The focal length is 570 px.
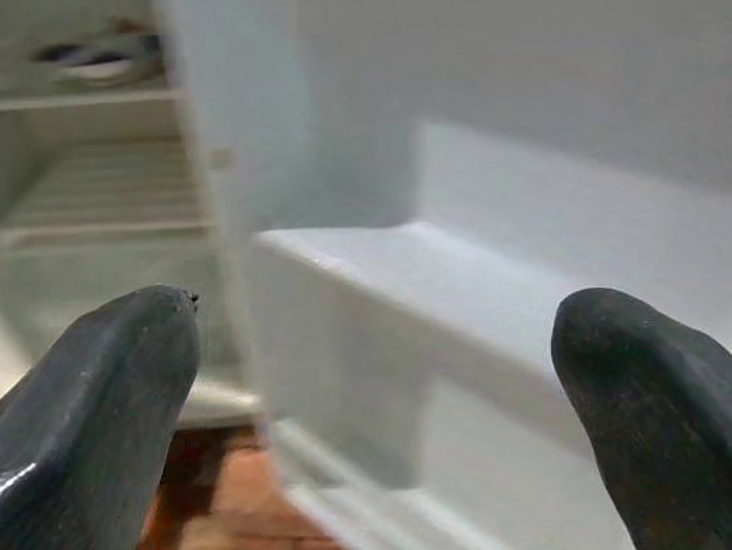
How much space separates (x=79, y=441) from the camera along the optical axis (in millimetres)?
59

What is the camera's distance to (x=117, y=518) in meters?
0.069

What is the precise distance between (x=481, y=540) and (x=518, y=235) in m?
0.310

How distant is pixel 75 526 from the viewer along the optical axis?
2.35 inches

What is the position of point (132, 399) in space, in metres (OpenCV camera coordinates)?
(-0.030, 0.016, 0.071)

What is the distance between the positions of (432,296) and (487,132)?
0.099 meters

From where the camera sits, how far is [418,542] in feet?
1.718

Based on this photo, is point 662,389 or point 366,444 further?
point 366,444

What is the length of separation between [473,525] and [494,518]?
3.2 cm

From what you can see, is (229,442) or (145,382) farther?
(229,442)

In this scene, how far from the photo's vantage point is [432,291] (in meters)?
0.340

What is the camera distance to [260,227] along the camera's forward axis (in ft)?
1.336

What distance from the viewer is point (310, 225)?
0.402 metres

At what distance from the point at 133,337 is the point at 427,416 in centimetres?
42.9

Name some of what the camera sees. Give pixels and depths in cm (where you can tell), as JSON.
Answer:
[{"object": "empty door racks", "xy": [455, 295], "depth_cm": 33.5}, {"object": "dark dish", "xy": [103, 61]}]

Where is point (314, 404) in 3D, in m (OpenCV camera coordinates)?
(-0.047, 0.117, 0.509)

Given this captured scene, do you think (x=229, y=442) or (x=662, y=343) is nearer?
(x=662, y=343)

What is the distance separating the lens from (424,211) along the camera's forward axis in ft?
1.247
